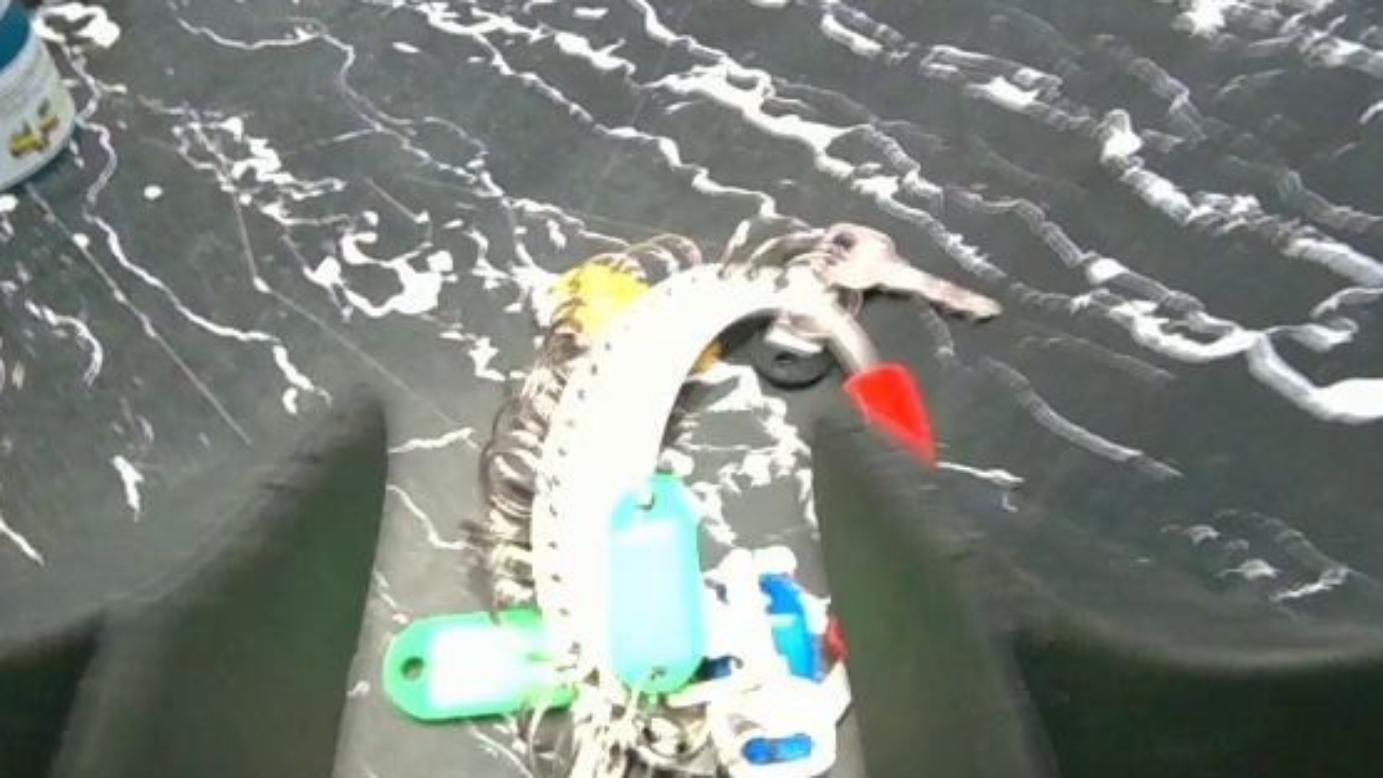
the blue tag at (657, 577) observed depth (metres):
0.238
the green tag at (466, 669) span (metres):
0.035
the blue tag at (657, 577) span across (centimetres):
2.0
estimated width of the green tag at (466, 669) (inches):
0.9
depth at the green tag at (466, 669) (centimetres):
23.8
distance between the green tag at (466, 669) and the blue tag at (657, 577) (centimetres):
4.7
